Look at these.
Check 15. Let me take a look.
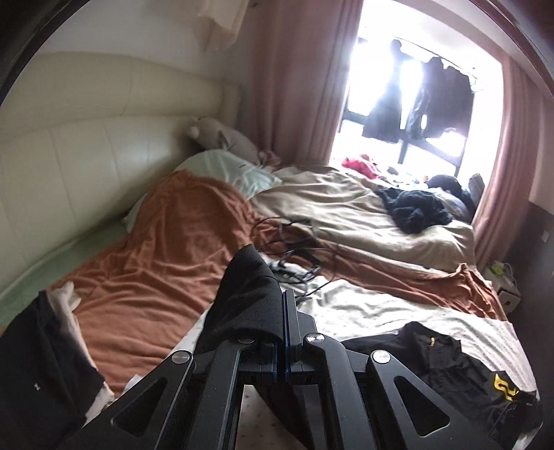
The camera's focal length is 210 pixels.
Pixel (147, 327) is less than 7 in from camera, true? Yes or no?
No
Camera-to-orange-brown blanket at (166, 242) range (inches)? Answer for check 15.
~21.7 in
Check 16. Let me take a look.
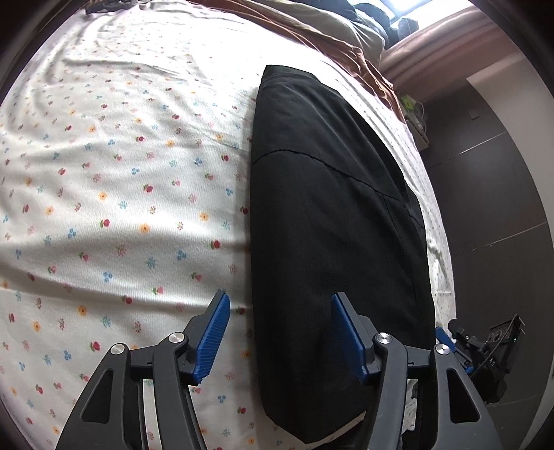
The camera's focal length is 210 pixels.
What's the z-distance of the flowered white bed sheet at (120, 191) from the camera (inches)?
~5.0 in
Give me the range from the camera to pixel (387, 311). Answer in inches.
~7.2 in
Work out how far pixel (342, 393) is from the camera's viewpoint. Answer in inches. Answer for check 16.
~4.8 in
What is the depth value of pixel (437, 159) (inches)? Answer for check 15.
~69.9 in
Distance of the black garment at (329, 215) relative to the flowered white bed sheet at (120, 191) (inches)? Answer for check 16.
~6.7 in
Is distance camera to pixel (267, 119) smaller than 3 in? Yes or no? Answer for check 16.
No
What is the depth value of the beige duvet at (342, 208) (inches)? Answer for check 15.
~39.1 in
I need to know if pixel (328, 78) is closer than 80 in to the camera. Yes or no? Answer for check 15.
Yes
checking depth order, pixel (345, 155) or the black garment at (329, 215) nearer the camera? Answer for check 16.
The black garment at (329, 215)
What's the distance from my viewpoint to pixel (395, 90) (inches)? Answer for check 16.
~42.8 in
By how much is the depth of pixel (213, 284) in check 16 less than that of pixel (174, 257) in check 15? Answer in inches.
15.0 in
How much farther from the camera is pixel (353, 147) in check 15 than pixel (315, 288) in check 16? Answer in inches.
67.6 in
